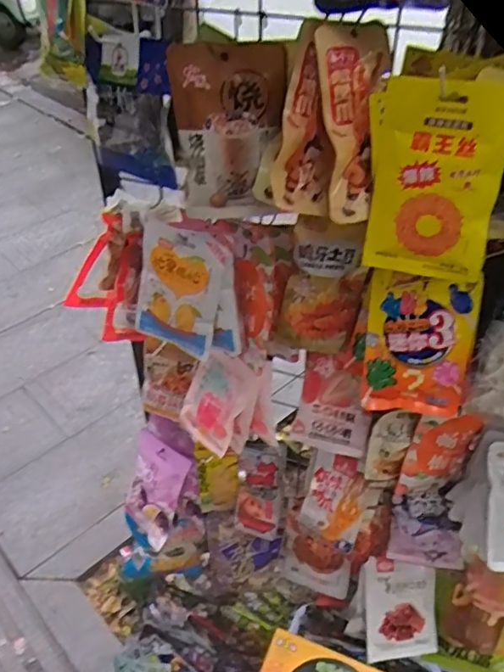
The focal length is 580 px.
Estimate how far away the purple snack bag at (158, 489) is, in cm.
96.3
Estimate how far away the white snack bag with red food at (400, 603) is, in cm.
97.8
